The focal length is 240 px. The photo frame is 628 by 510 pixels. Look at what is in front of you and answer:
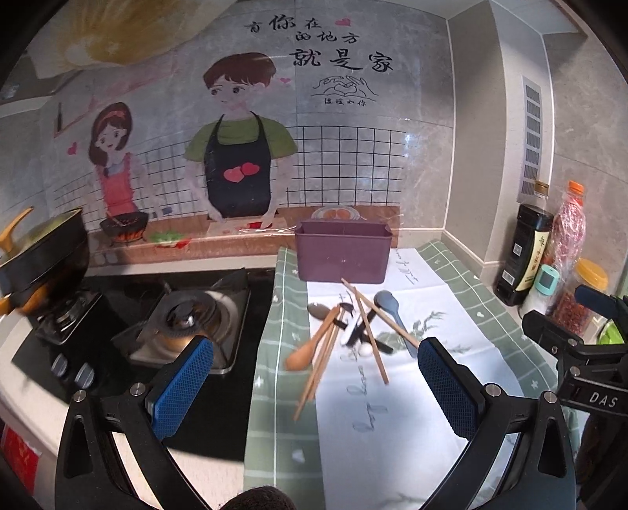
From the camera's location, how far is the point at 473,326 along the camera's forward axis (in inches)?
14.05

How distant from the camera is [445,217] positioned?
1.958 ft

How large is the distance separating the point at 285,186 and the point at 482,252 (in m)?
0.481

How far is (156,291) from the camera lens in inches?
18.22

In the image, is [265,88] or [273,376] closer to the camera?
[273,376]

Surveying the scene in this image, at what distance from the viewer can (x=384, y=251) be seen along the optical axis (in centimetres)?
44.9

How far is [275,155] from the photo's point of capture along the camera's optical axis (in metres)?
0.502

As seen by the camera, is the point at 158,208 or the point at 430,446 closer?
the point at 430,446

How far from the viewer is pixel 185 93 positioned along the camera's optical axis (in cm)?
40.0

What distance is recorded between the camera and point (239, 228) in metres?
0.582

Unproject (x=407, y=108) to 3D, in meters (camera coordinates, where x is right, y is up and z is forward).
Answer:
(0.218, 0.369, 0.454)

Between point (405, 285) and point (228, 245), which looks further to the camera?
point (228, 245)

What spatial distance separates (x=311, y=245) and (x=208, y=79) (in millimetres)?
461

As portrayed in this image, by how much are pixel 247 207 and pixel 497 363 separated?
1.987 feet

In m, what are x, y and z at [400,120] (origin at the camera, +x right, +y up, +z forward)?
(0.200, 0.340, 0.470)

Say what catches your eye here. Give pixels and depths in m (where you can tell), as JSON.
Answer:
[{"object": "gas hob", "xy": [185, 318], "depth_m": 0.347}, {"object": "black pan", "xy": [43, 251]}, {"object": "wooden spoon", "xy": [310, 345], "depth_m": 0.338}, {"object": "green-and-white cloth", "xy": [393, 412], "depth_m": 0.242}, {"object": "purple utensil holder", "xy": [344, 251], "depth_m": 0.455}, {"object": "blue spoon", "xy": [393, 314], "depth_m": 0.401}]

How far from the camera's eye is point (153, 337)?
33.5 centimetres

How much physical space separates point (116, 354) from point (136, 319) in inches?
3.89
